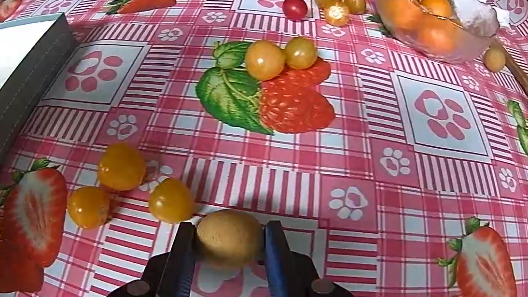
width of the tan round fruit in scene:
2.5 cm
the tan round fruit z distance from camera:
10.6 cm
